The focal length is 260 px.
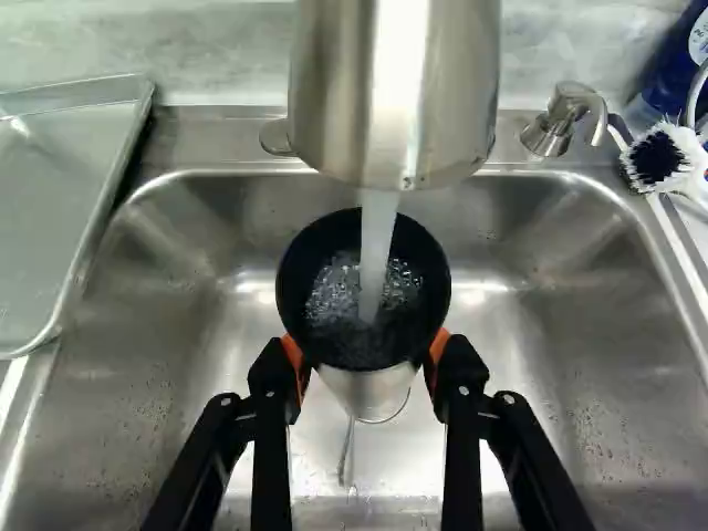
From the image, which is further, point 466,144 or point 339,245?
point 339,245

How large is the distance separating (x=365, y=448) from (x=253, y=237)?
333mm

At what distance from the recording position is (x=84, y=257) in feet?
0.692

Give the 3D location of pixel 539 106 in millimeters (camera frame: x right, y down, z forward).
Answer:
(225, -218, 334)

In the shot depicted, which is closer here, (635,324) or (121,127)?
(635,324)

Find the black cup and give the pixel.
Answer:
(306,270)

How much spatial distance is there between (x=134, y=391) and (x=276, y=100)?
368 mm

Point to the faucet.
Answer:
[394, 90]

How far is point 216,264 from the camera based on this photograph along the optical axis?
38.8 cm

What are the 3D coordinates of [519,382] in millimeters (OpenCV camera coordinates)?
(228, 156, 386)

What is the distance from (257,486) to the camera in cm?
8.7

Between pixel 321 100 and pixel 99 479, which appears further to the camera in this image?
pixel 99 479

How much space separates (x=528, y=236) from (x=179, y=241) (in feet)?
1.468

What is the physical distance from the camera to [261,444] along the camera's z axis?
10.1 cm

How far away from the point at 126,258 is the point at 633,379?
52.4 cm

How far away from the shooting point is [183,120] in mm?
312

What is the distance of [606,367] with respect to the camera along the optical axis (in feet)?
0.969

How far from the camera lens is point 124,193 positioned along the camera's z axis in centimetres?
26.2

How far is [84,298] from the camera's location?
8.39 inches
